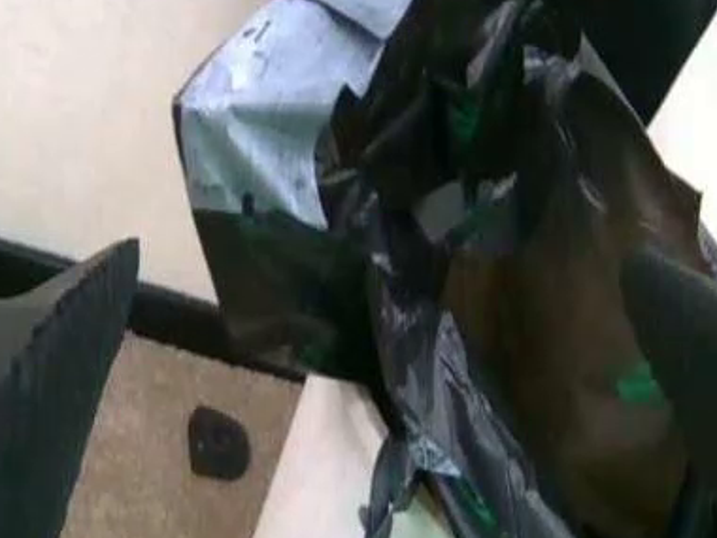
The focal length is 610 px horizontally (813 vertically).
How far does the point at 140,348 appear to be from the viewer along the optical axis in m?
0.596

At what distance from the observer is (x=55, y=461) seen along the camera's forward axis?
0.093 meters

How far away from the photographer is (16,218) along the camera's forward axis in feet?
1.728

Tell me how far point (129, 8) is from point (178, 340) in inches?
10.17

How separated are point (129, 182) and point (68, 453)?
0.465 metres

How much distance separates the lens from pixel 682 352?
0.358ft

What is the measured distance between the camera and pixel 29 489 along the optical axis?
3.36 inches

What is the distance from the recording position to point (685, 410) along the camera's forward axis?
0.353 ft

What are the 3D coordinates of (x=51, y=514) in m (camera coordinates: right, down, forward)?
(-0.047, 0.028, 0.092)

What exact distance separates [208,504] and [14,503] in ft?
1.587

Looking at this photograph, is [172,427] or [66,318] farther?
[172,427]

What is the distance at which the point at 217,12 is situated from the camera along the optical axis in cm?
47.0

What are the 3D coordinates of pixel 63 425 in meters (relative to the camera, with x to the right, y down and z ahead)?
(-0.047, 0.019, 0.094)

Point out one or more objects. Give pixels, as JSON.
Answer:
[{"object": "bag", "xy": [521, 297]}]

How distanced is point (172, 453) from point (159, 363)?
0.261 feet

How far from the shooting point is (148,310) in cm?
59.4

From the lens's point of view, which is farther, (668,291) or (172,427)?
(172,427)
